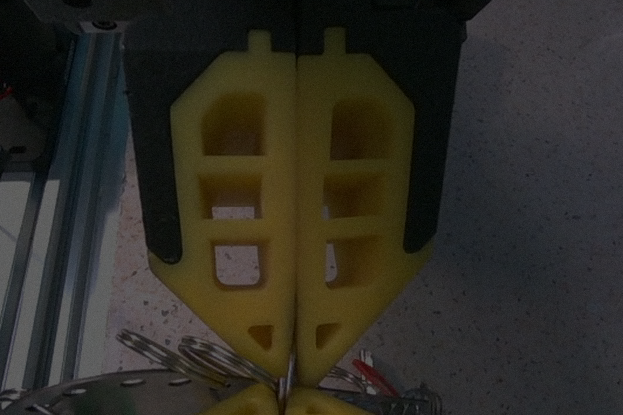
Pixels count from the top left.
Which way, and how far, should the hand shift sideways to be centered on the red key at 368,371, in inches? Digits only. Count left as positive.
-1.8
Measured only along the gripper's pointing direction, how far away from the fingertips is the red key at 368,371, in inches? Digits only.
4.6
